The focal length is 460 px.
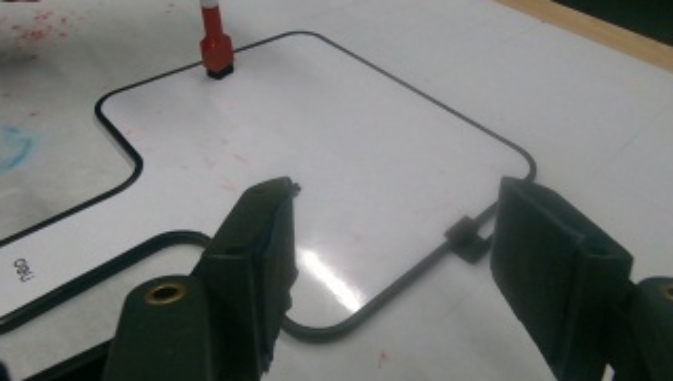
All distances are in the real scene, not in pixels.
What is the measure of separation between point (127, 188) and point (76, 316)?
2.59 inches

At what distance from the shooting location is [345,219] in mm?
203

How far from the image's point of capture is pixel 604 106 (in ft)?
0.929

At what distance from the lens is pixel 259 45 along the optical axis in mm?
322

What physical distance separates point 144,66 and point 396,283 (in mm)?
225

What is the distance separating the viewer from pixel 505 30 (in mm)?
359

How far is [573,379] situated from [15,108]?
0.302 m

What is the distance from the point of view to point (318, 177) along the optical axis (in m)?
0.223

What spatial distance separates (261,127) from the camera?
25.2 cm

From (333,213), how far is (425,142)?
74 mm

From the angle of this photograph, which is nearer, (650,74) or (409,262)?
(409,262)

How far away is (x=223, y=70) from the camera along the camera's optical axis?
283 mm

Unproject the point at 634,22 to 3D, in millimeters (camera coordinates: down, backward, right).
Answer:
(-575, -1512, 1016)

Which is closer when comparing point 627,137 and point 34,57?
point 627,137

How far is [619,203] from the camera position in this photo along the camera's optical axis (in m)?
0.219

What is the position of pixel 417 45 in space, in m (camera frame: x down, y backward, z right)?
(-0.107, -0.336, 0.060)

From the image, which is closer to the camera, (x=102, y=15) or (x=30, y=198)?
(x=30, y=198)

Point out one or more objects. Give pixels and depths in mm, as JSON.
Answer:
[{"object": "small dark clip", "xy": [467, 234], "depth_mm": 197}]
